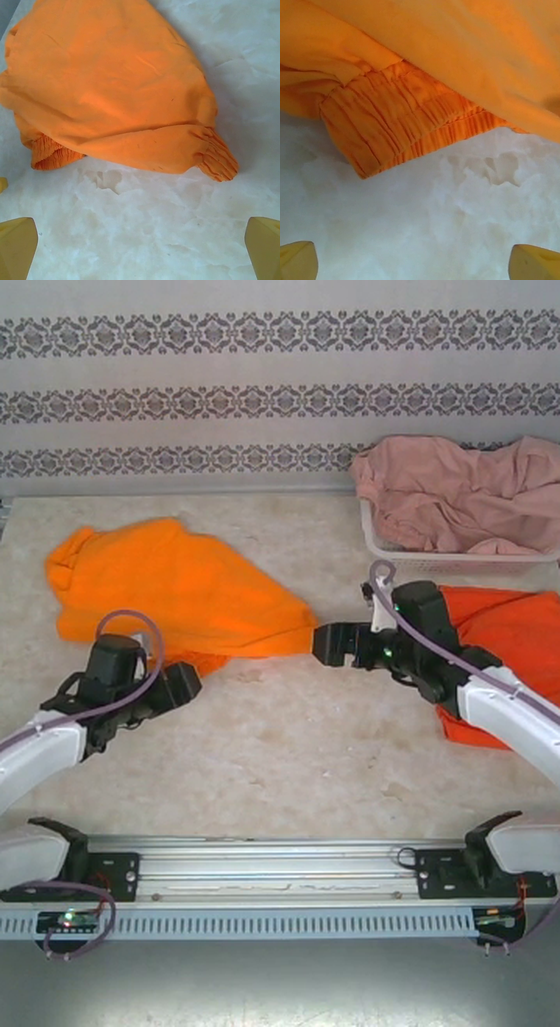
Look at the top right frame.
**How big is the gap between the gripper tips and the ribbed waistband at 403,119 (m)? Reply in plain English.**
About 0.067m from the ribbed waistband at 403,119.

